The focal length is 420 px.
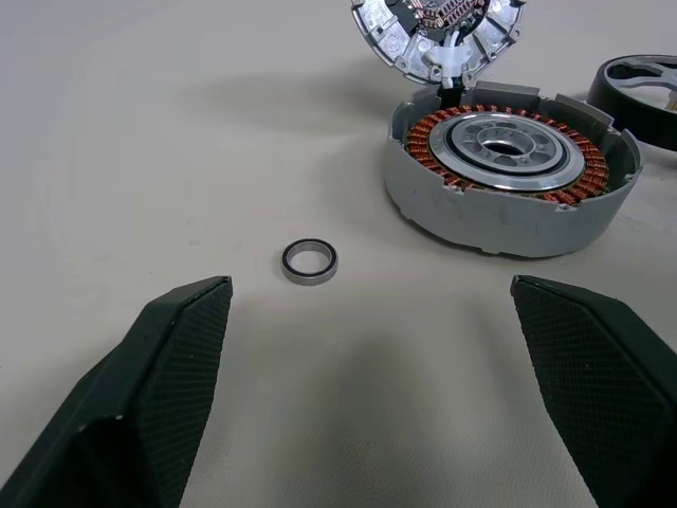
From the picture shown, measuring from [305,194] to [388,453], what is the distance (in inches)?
4.28

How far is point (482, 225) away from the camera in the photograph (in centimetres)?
14.1

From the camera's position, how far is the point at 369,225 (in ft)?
0.54

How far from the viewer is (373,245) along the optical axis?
0.16 metres

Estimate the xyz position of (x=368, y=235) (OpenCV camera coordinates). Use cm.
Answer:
(1.1, -0.7, 16.0)

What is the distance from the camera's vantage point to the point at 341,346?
125 mm

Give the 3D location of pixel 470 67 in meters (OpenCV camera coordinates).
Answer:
(0.062, -0.088, 0.194)

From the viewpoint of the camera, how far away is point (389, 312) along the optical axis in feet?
0.44

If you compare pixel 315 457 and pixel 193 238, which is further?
pixel 193 238

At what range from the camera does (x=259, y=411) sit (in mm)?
110

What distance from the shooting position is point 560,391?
8.2cm

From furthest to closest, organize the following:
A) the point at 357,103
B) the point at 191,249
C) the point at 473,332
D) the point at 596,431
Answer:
the point at 357,103 → the point at 191,249 → the point at 473,332 → the point at 596,431

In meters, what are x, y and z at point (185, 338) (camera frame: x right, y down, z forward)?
(-0.027, 0.015, 0.073)

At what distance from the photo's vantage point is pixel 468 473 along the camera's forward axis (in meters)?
0.10

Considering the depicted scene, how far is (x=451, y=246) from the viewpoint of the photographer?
156mm

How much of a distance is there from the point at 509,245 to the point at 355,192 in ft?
0.22

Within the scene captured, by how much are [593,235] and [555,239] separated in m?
0.02

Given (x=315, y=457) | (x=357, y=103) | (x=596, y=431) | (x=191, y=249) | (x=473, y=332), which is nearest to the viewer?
(x=596, y=431)

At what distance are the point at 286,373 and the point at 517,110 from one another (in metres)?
0.15

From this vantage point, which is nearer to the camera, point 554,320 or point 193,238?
point 554,320

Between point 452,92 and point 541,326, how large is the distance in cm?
13.8

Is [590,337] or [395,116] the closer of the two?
[590,337]

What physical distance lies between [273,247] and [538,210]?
0.09m
